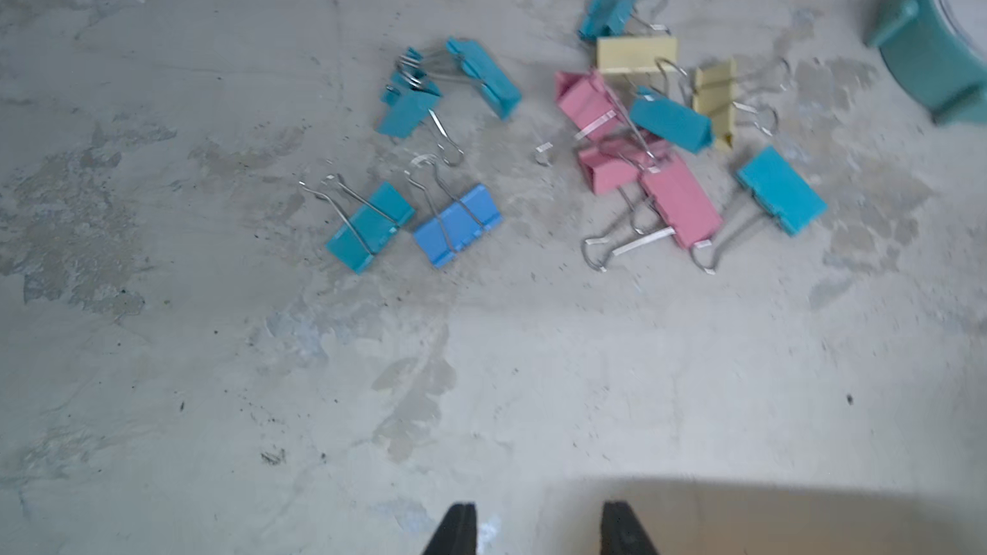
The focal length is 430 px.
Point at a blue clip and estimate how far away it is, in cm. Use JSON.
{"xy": [659, 115], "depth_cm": 25.4}
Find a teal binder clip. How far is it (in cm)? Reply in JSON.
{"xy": [364, 235], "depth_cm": 25.6}
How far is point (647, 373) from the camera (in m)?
0.253
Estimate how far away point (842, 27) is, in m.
0.304
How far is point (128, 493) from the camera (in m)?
0.232
